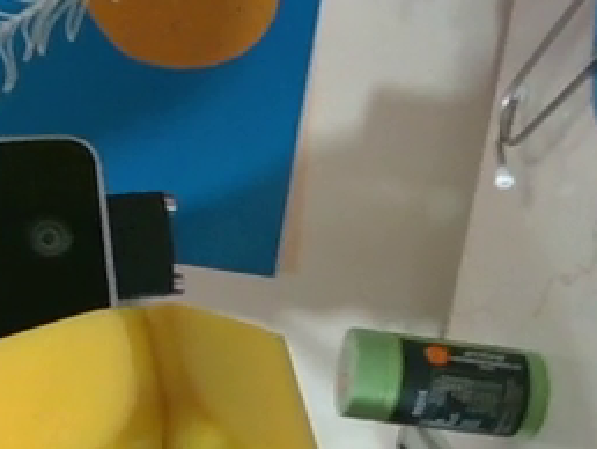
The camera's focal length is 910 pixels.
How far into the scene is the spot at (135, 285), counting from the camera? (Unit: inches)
7.5
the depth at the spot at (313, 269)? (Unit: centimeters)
71.7
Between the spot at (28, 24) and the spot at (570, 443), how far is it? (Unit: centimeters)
47.3
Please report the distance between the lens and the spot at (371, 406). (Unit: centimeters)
48.6
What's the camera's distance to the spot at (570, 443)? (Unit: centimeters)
46.2
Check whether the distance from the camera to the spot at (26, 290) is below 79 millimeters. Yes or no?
no
